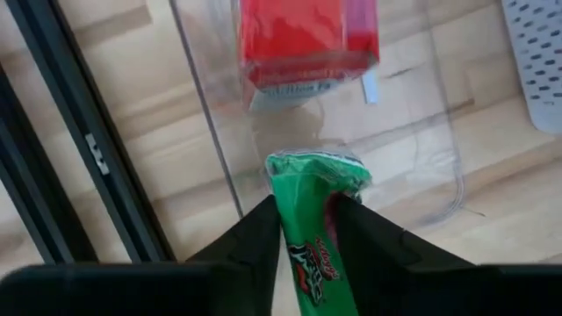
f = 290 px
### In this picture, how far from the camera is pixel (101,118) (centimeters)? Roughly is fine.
19cm or so.

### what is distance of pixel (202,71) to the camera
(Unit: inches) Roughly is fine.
Depth: 8in.

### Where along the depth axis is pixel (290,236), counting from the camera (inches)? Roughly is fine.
It's 4in away.

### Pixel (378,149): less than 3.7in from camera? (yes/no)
No

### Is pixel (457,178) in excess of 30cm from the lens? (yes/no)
No

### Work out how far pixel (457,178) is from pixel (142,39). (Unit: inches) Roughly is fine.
I get 10in.

